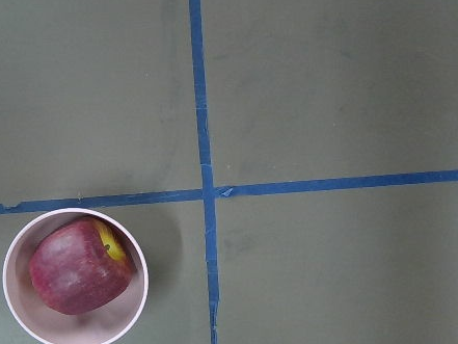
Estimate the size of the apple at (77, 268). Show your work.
Real size ≈ 7.9 cm
Opposite edges: (37, 292), (121, 243)
Apparent size = √((121 − 37)² + (292 − 243)²) = 97 px
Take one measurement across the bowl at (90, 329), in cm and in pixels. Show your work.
Real size ≈ 11.9 cm
Opposite edges: (3, 279), (147, 279)
Apparent size = 147 − 3 = 144 px
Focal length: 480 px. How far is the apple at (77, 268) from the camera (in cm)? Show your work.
Depth = focal length × real size ÷ apparent size = 480 × 7.9 ÷ 97 = 39.1 cm
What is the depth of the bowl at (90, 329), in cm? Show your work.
Depth = focal length × real size ÷ apparent size = 480 × 11.9 ÷ 144 = 39.7 cm
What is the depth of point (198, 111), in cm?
42.9
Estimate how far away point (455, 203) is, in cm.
43.3
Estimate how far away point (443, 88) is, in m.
0.422
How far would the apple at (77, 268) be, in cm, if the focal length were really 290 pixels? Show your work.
Depth = focal length × real size ÷ apparent size = 290 × 7.9 ÷ 97 = 23.6 cm
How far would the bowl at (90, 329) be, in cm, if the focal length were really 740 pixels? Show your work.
Depth = focal length × real size ÷ apparent size = 740 × 11.9 ÷ 144 = 61.2 cm
